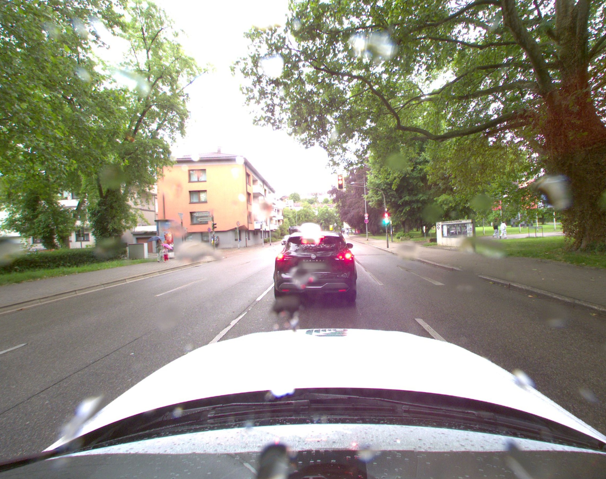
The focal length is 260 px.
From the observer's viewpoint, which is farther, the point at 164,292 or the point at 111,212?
the point at 111,212

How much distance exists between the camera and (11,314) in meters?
6.86

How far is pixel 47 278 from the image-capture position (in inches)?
451

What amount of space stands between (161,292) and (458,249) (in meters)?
15.3

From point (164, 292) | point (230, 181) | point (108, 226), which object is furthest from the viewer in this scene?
point (230, 181)

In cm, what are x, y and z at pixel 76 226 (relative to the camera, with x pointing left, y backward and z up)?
(1624, -1988, 94)

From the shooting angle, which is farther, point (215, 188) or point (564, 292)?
point (215, 188)

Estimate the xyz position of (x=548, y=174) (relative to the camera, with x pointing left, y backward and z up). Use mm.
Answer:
(-8399, -8042, 2166)

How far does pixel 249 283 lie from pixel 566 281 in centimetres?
855

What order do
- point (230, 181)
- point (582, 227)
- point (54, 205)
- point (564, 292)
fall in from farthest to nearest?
point (230, 181) > point (54, 205) > point (582, 227) > point (564, 292)

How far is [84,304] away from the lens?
7.12 meters

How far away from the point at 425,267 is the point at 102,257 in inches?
771

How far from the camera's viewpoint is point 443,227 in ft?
62.0

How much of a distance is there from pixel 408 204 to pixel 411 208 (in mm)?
582

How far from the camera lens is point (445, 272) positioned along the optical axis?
912cm

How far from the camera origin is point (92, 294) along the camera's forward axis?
8.78m

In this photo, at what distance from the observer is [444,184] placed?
26.8 meters

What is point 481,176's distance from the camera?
50.7ft

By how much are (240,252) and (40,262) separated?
591 inches

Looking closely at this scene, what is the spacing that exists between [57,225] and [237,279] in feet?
59.1

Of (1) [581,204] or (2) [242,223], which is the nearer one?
(1) [581,204]

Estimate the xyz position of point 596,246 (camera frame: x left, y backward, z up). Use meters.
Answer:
(-10.63, -8.48, -0.27)

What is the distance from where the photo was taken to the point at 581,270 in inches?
267
